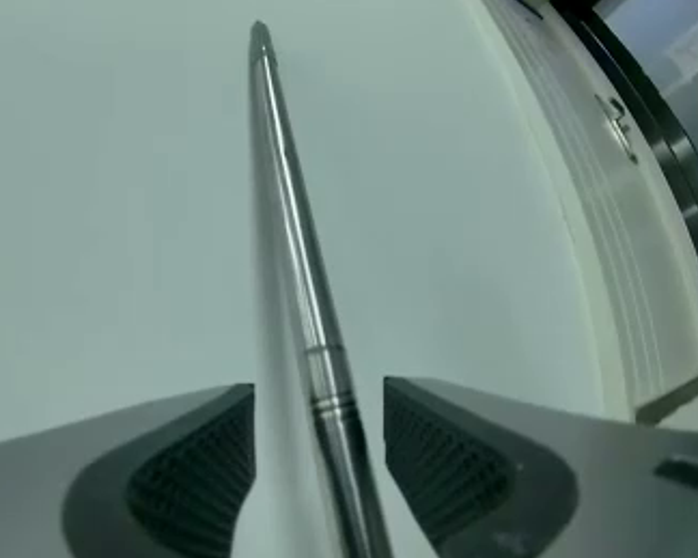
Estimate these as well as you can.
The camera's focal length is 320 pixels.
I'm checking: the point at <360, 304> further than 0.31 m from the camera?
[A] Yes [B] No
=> [B]
